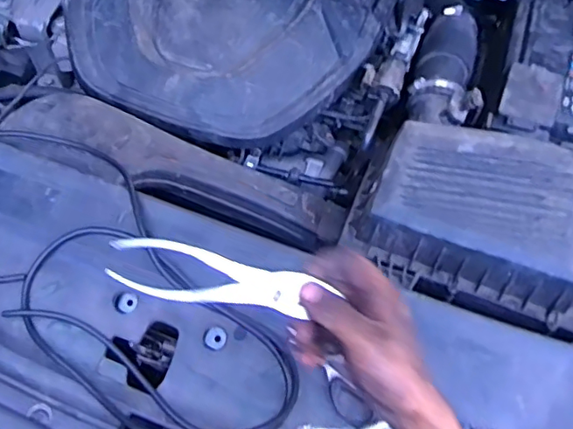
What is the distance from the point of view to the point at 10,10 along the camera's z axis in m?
1.009

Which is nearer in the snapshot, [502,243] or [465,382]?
[465,382]

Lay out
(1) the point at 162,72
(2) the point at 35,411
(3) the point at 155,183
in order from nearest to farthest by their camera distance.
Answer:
(2) the point at 35,411 < (3) the point at 155,183 < (1) the point at 162,72

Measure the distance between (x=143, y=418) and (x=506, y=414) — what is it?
34.9 centimetres

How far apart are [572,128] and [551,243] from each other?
191 mm

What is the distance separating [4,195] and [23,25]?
0.519 meters

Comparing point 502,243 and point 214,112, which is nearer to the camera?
point 502,243

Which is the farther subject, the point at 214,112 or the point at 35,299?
the point at 214,112

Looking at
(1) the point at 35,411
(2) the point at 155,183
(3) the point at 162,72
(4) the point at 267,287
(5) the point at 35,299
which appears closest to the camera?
(4) the point at 267,287

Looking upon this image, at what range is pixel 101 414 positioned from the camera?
20.79 inches

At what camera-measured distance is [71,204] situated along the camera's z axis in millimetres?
619

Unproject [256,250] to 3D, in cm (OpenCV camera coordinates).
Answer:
(-3.3, 3.8, 60.0)

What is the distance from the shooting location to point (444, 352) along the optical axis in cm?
60.1

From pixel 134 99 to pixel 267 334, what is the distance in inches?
16.76

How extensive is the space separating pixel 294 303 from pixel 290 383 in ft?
0.533

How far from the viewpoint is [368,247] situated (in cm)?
75.9

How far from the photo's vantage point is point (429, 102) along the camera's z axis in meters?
0.812

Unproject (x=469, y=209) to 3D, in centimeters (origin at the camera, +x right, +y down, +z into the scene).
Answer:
(22.2, -0.7, 72.1)

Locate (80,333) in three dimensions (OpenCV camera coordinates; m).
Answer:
(-0.219, 0.126, 0.575)

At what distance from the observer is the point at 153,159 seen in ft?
2.293

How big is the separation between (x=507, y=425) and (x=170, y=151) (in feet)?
1.602

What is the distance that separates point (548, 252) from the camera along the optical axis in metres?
0.701

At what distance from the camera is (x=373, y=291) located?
41.7 centimetres
